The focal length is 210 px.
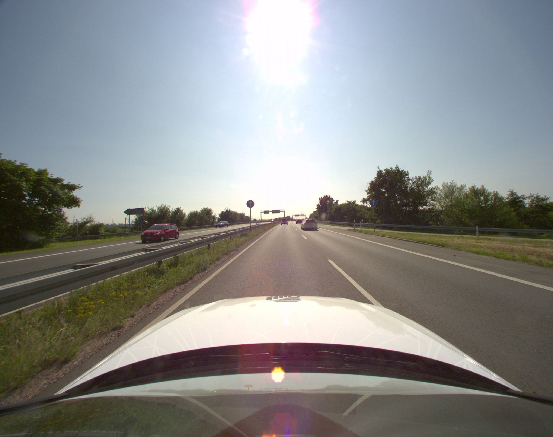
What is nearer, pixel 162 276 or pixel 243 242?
pixel 162 276

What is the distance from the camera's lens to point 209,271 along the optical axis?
611 centimetres

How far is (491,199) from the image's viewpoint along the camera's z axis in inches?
940

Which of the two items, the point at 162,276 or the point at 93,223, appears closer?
the point at 162,276

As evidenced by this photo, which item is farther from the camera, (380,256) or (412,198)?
(412,198)

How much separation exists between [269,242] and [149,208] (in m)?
39.0

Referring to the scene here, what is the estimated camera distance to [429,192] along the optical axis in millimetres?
28314

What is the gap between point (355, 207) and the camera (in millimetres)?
42627

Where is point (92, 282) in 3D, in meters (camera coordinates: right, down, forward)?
(-3.22, 1.11, 3.55)

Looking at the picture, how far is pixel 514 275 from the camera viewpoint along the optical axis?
5251mm

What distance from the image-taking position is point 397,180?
30855 mm

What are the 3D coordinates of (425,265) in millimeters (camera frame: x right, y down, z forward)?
(4435, 1460, 6318)

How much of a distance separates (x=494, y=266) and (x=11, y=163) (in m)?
27.3

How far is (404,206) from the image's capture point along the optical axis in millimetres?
29850

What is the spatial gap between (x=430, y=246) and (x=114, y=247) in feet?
63.6

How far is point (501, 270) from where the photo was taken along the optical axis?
5659 mm

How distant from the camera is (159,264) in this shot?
6.10 metres

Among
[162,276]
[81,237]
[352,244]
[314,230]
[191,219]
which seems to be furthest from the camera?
[191,219]

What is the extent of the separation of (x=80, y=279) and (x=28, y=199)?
19810 millimetres

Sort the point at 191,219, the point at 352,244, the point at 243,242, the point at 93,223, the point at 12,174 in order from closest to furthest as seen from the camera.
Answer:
the point at 352,244, the point at 243,242, the point at 12,174, the point at 93,223, the point at 191,219

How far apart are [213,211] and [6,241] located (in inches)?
1820

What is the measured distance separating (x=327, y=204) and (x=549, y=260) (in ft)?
167

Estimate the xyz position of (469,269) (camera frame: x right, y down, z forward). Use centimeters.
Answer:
(523, 144, 573)
